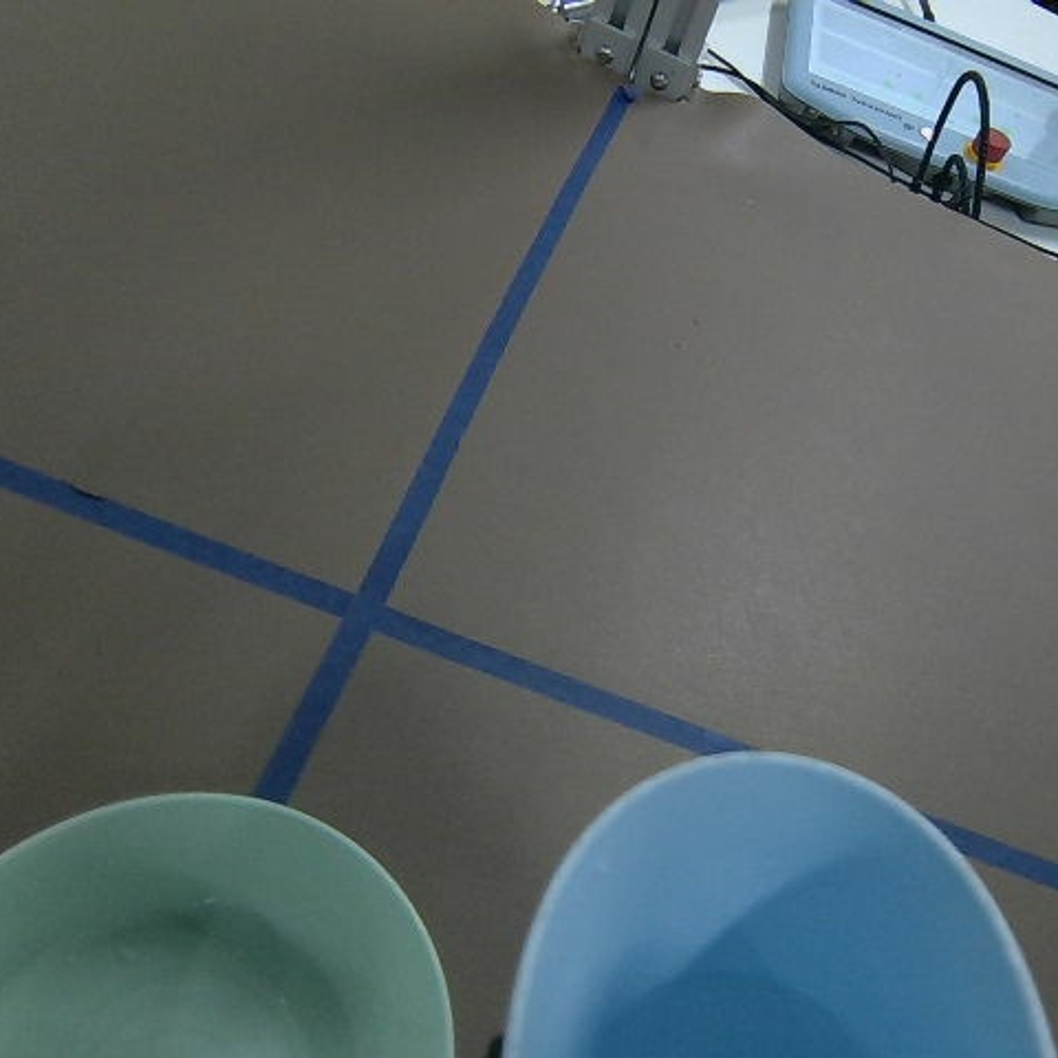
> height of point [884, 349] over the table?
0.0 centimetres
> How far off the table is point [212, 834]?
3.6 centimetres
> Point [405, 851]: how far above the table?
0.0 centimetres
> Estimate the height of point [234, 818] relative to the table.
4.2 centimetres
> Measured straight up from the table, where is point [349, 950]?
2.3 centimetres
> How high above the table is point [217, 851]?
3.1 centimetres
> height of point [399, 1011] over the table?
3.1 centimetres
